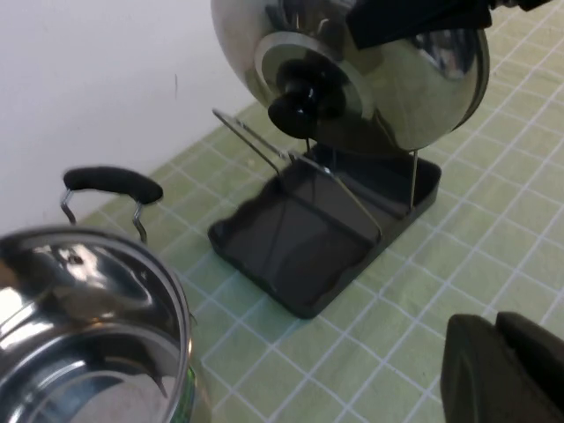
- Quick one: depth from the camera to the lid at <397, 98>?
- 36.6 cm.
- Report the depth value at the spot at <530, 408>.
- 7.6 cm.
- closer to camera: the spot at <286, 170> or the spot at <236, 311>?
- The spot at <236, 311>.
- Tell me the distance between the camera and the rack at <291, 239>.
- 56.6 cm.
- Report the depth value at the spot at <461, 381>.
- 9.9 cm.
